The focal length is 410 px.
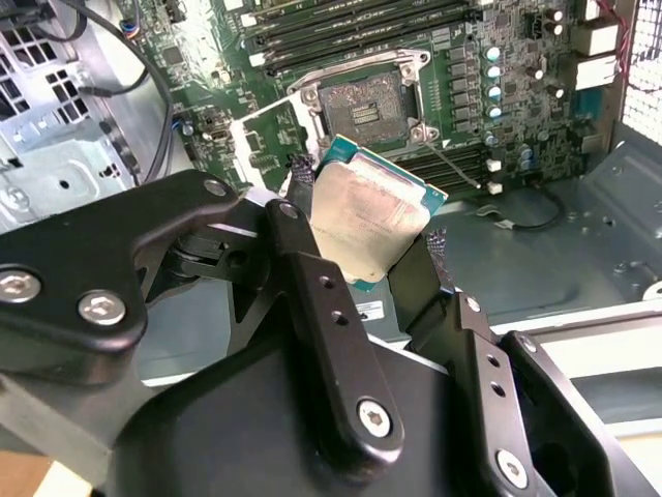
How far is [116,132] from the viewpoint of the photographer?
0.33m

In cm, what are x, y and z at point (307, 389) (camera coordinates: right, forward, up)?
(-0.4, 6.8, -2.4)

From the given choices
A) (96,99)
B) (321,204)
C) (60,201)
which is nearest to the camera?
(321,204)

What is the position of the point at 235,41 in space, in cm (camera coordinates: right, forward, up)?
(-6.4, 27.8, 13.9)

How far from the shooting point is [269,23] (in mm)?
265

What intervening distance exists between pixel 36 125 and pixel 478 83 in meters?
0.30

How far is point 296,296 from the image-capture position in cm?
8.2

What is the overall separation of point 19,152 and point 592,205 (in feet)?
1.20

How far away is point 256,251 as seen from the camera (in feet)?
0.35

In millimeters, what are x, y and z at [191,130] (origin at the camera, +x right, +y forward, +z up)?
(-105, 314, 88)

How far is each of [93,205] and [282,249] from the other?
3.9cm

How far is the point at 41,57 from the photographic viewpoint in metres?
0.28

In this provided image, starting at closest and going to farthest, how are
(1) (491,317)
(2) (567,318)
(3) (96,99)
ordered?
(2) (567,318)
(1) (491,317)
(3) (96,99)

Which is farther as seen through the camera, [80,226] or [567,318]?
[567,318]

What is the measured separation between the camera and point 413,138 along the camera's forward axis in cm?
30.8

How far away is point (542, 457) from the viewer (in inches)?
3.62

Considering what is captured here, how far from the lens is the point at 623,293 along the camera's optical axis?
219 millimetres

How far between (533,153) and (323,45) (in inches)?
7.09

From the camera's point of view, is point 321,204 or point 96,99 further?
point 96,99

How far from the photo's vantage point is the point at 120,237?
7.5 cm

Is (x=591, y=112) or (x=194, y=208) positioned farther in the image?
(x=591, y=112)

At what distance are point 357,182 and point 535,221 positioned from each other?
0.22 m

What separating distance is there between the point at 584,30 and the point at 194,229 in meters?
0.28
